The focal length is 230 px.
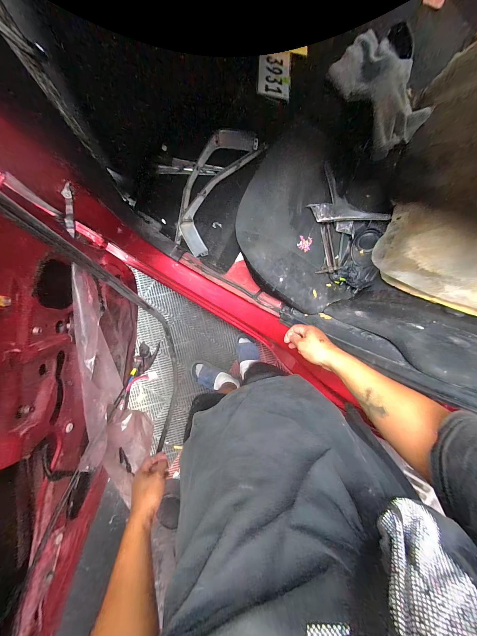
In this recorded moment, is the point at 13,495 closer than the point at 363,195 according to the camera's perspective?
Yes

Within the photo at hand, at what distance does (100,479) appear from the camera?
621mm

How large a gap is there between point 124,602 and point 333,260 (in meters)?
0.853

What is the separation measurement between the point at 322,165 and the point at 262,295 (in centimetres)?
45.3

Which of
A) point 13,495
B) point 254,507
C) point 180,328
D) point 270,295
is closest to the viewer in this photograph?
point 254,507

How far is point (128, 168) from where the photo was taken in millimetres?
831

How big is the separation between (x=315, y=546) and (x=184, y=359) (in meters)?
1.130

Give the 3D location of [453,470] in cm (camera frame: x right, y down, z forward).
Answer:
(23.7, 16.8, 25.4)

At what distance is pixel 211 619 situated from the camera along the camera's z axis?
193mm

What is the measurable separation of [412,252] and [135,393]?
131.8 cm

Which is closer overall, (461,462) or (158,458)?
(461,462)

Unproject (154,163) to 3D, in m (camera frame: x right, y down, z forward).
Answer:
(-0.327, -0.599, 0.894)

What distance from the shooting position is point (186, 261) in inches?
35.39

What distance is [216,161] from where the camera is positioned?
974 mm

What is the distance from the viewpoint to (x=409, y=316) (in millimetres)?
533

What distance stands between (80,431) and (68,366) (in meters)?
0.142

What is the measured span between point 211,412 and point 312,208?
0.649 meters

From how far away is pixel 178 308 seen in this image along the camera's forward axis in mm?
1252

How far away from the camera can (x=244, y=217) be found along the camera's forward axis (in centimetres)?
67.0

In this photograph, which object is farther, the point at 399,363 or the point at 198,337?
the point at 198,337

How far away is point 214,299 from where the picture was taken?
0.927 meters

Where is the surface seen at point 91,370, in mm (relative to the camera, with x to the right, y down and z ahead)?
(-282, 100, 440)

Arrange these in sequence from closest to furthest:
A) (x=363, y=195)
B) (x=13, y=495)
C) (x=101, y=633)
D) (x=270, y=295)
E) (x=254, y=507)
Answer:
(x=254, y=507) < (x=101, y=633) < (x=13, y=495) < (x=363, y=195) < (x=270, y=295)
